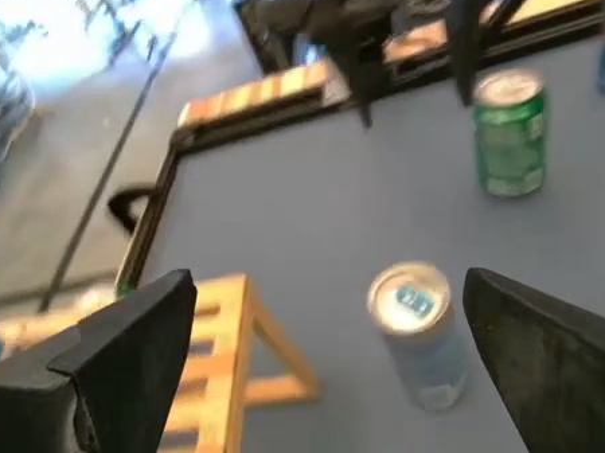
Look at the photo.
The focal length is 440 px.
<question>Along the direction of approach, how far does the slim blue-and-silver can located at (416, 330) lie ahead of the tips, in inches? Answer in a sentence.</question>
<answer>Along where the gripper points, the separation between its tips and the slim blue-and-silver can located at (416, 330) is 5.3 in.</answer>
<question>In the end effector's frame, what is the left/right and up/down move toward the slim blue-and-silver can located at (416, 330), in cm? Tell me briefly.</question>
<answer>Move 6.9 cm to the right and 10.5 cm down.</answer>
